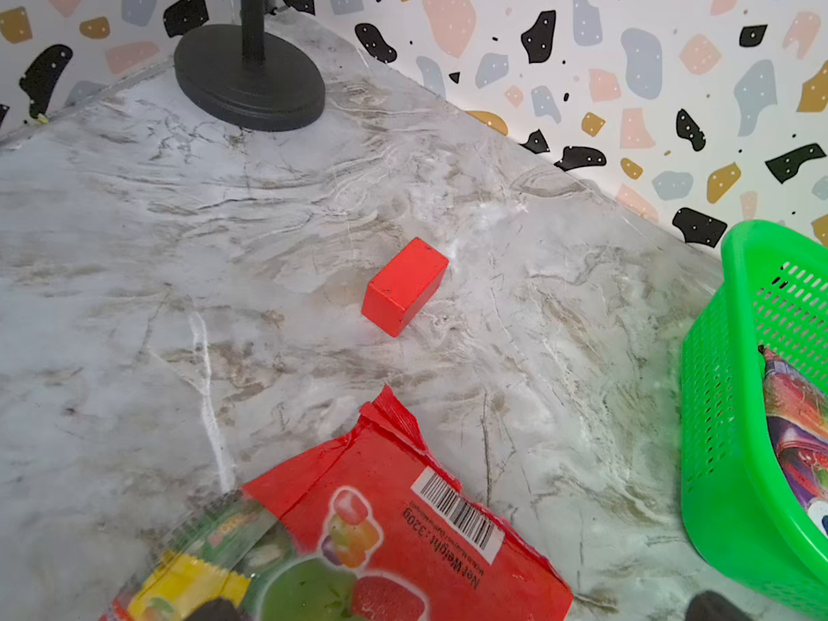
Estimate the distance from the fingertips to the red block.

~212 mm.

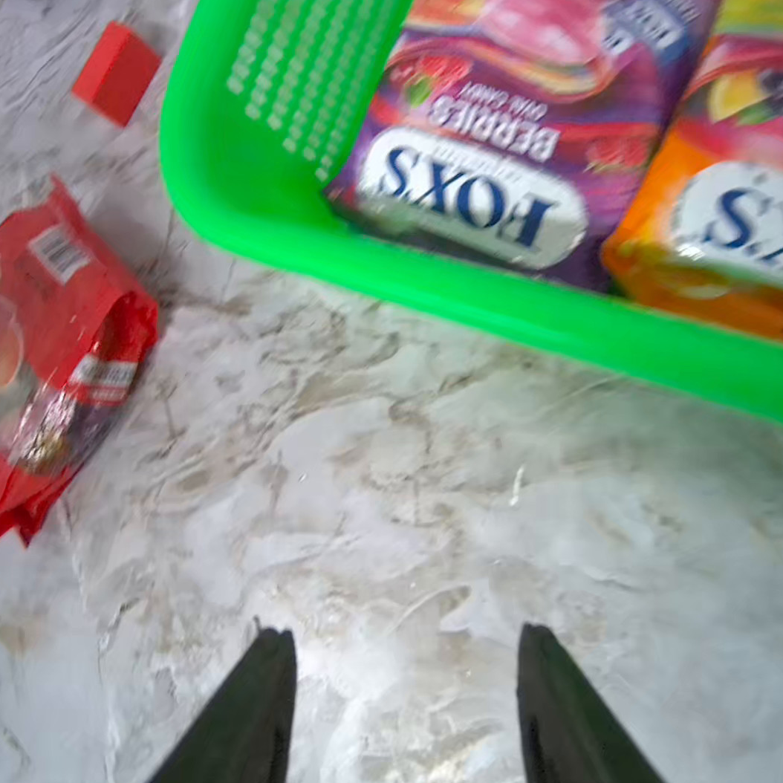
Estimate the distance from the fingertips to the red candy bag at (x=27, y=356).

~295 mm.

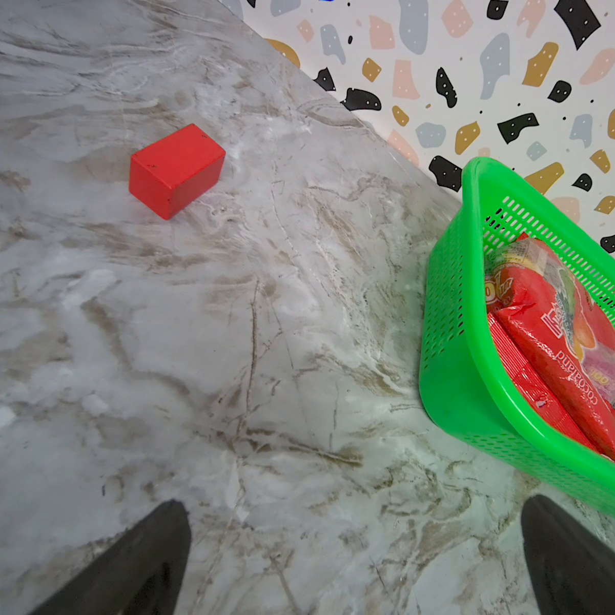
Estimate the distance from the fingertips to the small red block.

~209 mm.

